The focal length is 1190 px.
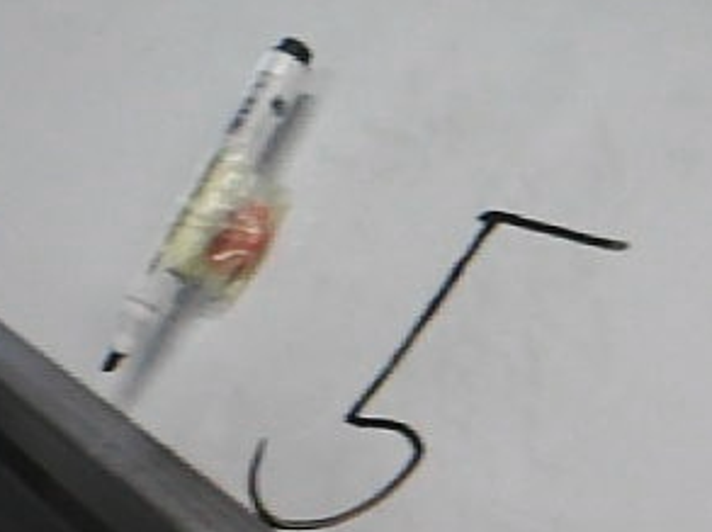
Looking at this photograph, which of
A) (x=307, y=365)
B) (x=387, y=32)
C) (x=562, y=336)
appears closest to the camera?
(x=562, y=336)

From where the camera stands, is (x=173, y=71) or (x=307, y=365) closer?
(x=307, y=365)

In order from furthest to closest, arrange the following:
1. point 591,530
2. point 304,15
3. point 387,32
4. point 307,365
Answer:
1. point 304,15
2. point 387,32
3. point 307,365
4. point 591,530

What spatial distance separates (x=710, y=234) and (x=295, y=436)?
0.137m

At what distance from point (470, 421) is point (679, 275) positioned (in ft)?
0.230

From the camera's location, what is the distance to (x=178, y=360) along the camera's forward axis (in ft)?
1.347

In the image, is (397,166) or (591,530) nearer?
(591,530)

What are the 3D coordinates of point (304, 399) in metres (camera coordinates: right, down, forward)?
(-0.016, 0.042, 0.372)

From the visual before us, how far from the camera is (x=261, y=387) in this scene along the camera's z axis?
15.13 inches

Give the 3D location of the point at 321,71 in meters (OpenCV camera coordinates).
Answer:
(-0.012, -0.071, 0.441)

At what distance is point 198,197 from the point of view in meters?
0.405

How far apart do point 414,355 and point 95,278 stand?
15.5 cm

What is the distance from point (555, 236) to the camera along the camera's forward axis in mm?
351

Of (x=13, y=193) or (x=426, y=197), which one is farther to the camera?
(x=13, y=193)

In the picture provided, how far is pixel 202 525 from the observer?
36.3cm

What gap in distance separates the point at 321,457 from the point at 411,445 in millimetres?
31

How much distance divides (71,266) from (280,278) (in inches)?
4.25

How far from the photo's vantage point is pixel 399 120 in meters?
0.408

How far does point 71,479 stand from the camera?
0.436 metres

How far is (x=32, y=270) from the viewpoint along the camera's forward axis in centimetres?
47.9

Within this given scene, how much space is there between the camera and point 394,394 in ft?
1.160

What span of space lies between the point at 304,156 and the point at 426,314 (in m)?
0.091

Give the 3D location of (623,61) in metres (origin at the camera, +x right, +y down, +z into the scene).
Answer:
(0.081, -0.062, 0.368)
